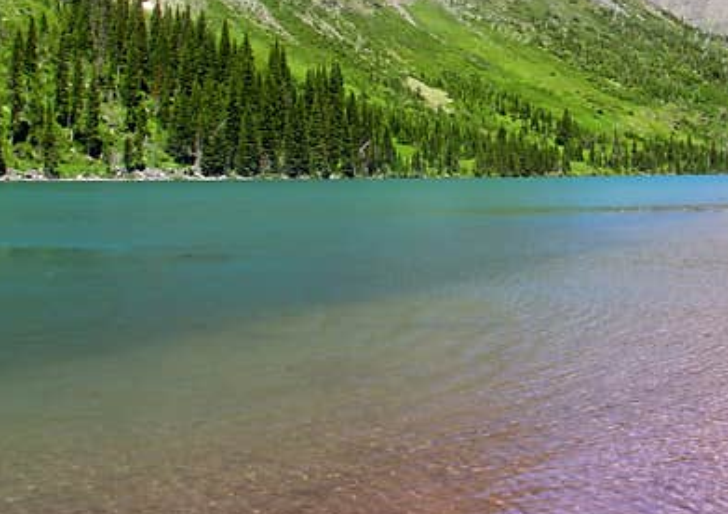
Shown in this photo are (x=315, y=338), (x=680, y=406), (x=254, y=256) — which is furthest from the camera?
(x=254, y=256)

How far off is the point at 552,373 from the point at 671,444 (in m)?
6.95

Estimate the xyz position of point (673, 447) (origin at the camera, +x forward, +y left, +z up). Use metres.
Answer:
(17.95, -5.69, -3.50)

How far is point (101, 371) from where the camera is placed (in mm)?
27099

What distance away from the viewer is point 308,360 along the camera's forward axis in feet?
90.7

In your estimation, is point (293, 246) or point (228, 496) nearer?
point (228, 496)

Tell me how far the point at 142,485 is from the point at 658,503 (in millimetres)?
8276

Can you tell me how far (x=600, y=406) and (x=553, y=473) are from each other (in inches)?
198

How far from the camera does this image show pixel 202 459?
1851 cm

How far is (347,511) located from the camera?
15.3 meters

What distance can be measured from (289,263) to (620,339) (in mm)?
27433

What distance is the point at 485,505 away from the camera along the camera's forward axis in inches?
601

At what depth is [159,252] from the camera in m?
60.9

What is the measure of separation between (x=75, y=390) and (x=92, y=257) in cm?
3449

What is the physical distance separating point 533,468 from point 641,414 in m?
4.52

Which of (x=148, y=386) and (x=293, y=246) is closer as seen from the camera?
(x=148, y=386)

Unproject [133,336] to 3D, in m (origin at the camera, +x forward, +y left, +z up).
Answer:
(32.51, 7.02, -2.35)

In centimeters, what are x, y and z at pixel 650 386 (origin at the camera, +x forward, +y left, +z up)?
(2312, -682, -307)

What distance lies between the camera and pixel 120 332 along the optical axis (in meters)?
33.3

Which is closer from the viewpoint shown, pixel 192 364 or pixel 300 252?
pixel 192 364

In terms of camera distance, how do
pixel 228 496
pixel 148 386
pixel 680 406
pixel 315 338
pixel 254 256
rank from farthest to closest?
pixel 254 256 → pixel 315 338 → pixel 148 386 → pixel 680 406 → pixel 228 496

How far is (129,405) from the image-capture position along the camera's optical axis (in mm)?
23075

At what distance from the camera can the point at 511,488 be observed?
1598 cm
